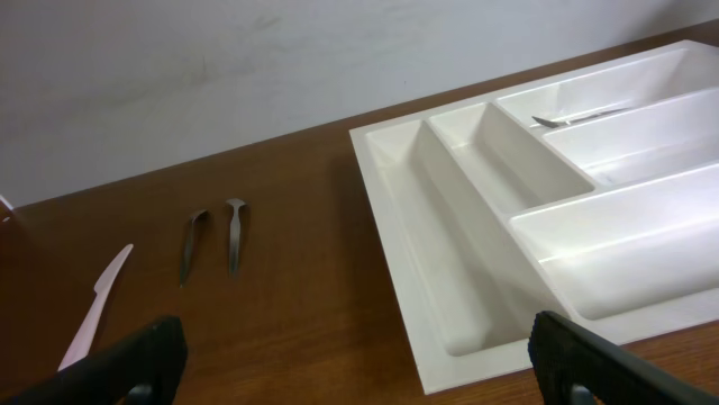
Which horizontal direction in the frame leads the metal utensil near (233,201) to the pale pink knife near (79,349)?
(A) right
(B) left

(B)

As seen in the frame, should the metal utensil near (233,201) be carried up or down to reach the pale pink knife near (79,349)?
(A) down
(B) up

(A)

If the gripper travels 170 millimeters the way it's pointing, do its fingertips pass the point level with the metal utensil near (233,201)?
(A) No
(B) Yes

(A)

